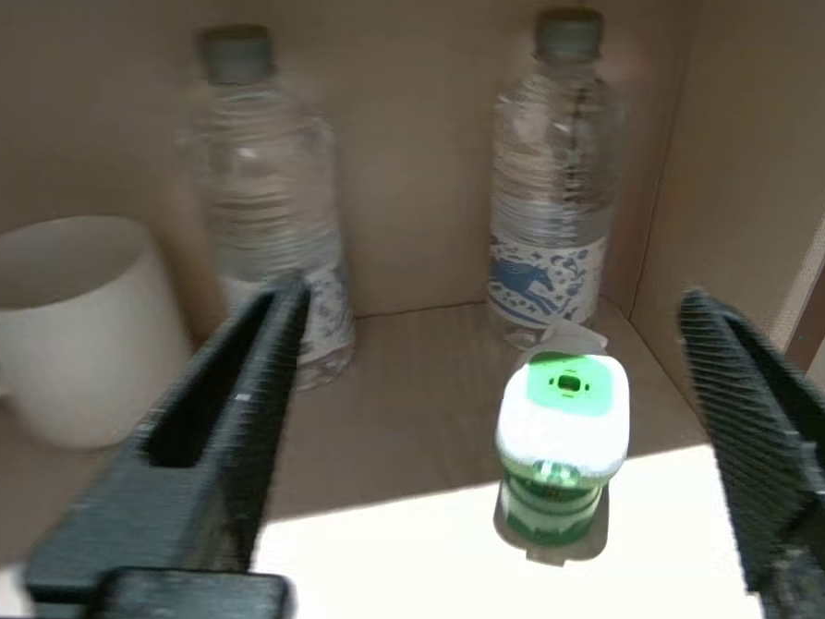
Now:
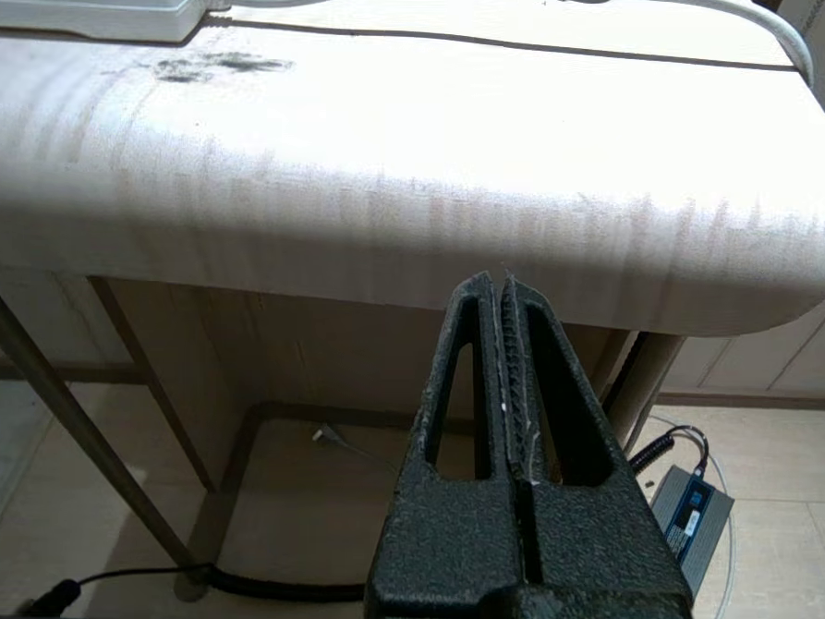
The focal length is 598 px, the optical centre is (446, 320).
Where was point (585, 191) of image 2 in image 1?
out of view
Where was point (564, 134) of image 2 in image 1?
out of view
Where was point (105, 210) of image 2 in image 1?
out of view
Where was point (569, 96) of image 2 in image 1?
out of view
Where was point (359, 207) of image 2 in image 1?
out of view
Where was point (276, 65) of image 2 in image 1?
out of view
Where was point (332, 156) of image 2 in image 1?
out of view
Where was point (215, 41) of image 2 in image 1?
out of view
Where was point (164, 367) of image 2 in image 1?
out of view
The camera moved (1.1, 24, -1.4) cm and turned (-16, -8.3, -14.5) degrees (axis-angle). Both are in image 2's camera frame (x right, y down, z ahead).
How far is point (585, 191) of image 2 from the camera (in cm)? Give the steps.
In image 1: out of view, so can't triangulate
Depth ≈ 25.3 cm
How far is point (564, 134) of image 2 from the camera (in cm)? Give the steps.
In image 1: out of view, so can't triangulate
Depth ≈ 26.3 cm
